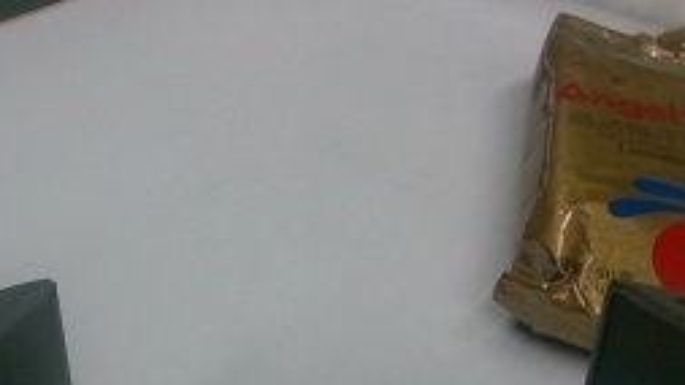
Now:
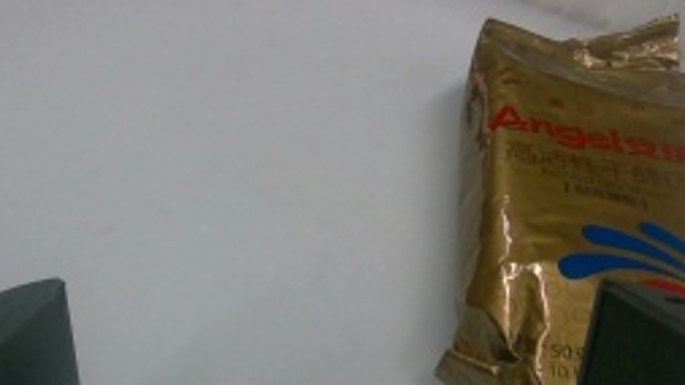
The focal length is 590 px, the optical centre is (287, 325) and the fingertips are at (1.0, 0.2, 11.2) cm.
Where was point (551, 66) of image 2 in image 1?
[617, 53]
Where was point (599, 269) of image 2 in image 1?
[645, 211]
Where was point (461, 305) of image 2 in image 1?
[519, 239]
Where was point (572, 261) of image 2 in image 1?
[621, 204]
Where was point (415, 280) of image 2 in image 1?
[478, 230]
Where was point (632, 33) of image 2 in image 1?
out of view
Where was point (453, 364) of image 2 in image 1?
[508, 284]
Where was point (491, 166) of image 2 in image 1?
[553, 130]
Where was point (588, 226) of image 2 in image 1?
[639, 179]
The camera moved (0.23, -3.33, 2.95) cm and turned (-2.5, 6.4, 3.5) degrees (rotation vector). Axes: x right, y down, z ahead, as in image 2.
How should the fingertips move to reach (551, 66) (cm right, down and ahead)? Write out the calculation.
Same point in image 1: (617, 53)
Lens distortion: small
With the camera's turn undone = (617, 53) rotated by (2.5, -6.4, -3.5) degrees = (524, 19)
Shift in y = 19 - 66 = -47 px
Pixels from centre = 19 - 325 = -306 px
Depth = (focal length * move down - pixels from centre * move ahead) / shift = (590 * (-3.33) - (-306) * 2.95) / (-47) = (-1964.7 - (-902.7)) / (-47) = -1062 / (-47) = 22.6 cm
Right of the camera = (x - centre x) * depth / focal length = (551 - 287) * 22.6 / 590 = 10.1 cm
Down from the camera = (y - centre y) * depth / focal length = (66 - 325) * 22.6 / 590 = -9.9 cm
Offset = (right, down, depth) - fingertips = (10.1, -9.9, 22.6) - (1.0, 0.2, 11.2) = (9.1, -10.1, 11.4) cm
Would closing now pinch that exact spot? no
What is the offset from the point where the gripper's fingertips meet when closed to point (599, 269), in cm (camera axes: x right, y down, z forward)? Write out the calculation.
Same point in image 1: (645, 211)
Lens distortion: small
With the camera's turn undone = (645, 211) rotated by (2.5, -6.4, -3.5) degrees = (555, 173)
Shift in y = 173 - 269 = -96 px
Pixels from centre = 173 - 325 = -152 px
Depth = (focal length * move down - pixels from centre * move ahead) / shift = (590 * (-3.33) - (-152) * 2.95) / (-96) = (-1964.7 - (-448.4)) / (-96) = -1516.3 / (-96) = 15.8 cm
Right of the camera = (x - centre x) * depth / focal length = (599 - 287) * 15.8 / 590 = 8.4 cm
Down from the camera = (y - centre y) * depth / focal length = (269 - 325) * 15.8 / 590 = -1.5 cm
Offset = (right, down, depth) - fingertips = (8.4, -1.5, 15.8) - (1.0, 0.2, 11.2) = (7.4, -1.7, 4.6) cm
Would closing now pinch that exact spot? no
